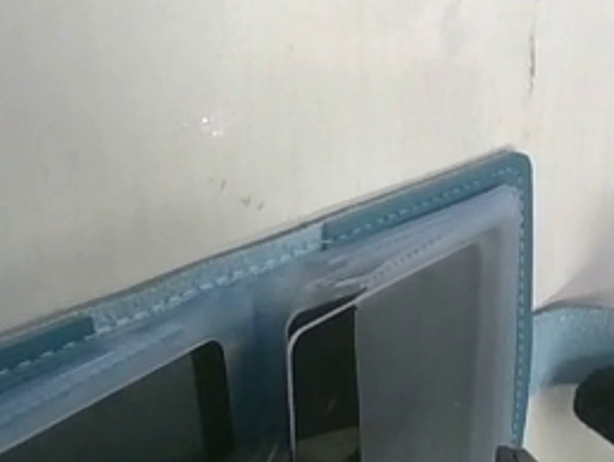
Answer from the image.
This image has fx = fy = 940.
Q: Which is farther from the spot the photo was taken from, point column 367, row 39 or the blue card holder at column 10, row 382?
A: point column 367, row 39
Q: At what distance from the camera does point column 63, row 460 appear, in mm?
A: 120 mm
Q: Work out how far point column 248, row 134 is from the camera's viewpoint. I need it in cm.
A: 14.2 cm
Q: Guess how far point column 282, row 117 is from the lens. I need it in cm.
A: 14.6 cm
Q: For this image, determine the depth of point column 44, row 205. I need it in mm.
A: 122 mm
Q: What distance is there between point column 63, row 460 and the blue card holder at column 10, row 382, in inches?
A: 0.5 in
